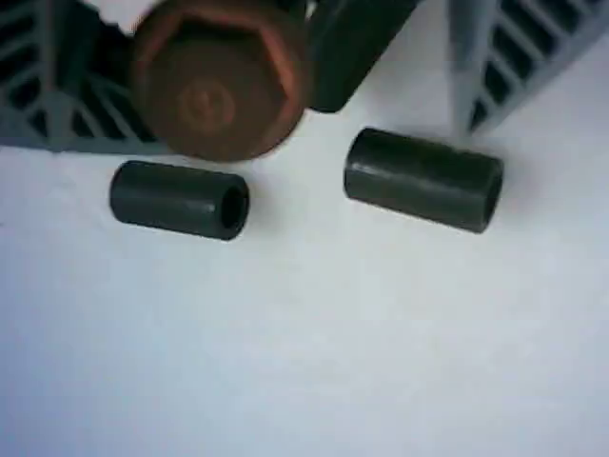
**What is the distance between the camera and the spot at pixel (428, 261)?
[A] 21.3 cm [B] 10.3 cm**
A

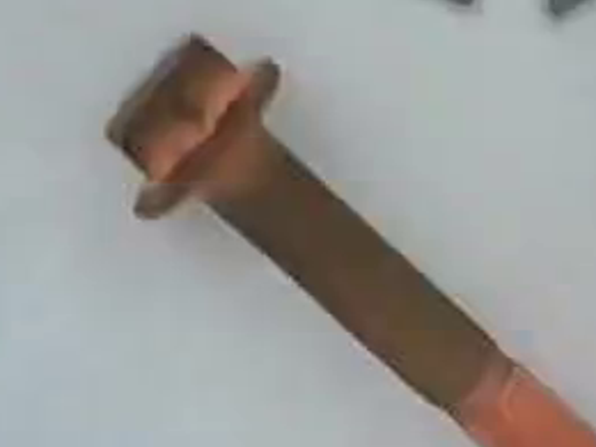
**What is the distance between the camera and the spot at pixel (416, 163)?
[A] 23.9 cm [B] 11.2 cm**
A

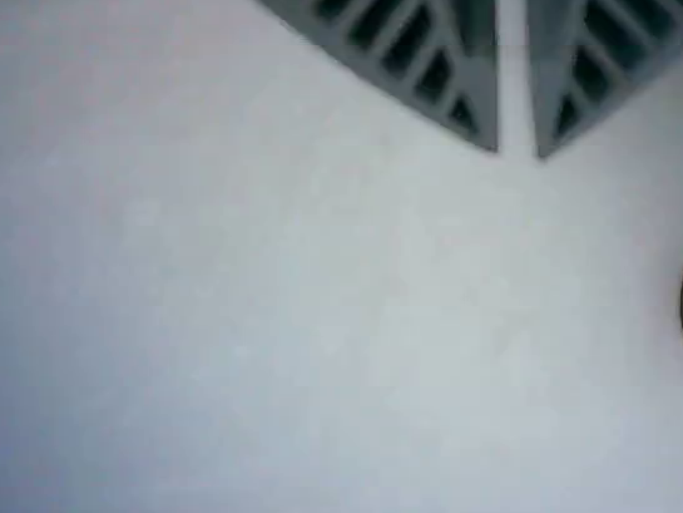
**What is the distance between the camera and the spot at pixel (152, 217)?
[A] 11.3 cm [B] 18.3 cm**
B

